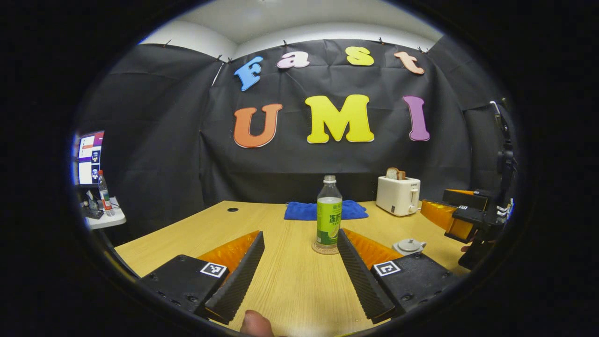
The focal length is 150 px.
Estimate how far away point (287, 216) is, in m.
0.54
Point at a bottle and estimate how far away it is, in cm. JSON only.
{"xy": [329, 220], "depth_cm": 30.5}
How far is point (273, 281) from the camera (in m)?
0.20
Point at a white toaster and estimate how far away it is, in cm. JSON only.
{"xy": [398, 196], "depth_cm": 45.4}
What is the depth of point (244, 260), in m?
0.09
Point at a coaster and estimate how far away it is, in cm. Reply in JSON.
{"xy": [325, 248], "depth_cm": 31.2}
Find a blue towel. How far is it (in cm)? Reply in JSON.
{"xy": [306, 211], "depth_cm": 59.2}
